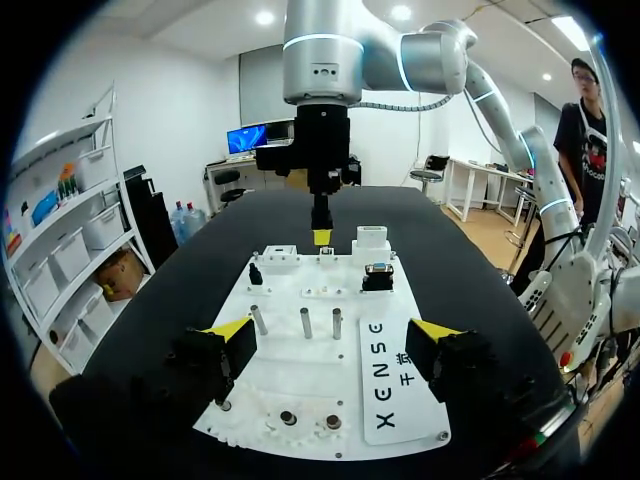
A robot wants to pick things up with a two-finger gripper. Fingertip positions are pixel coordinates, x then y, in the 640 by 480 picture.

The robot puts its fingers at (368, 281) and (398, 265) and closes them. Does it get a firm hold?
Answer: No

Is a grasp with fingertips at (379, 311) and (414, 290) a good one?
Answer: No

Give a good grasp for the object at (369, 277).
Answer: [[351, 285], [402, 284]]

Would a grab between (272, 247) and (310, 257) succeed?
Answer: No

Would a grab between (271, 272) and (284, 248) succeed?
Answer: Yes

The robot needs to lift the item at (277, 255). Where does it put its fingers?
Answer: [[256, 262], [306, 260]]

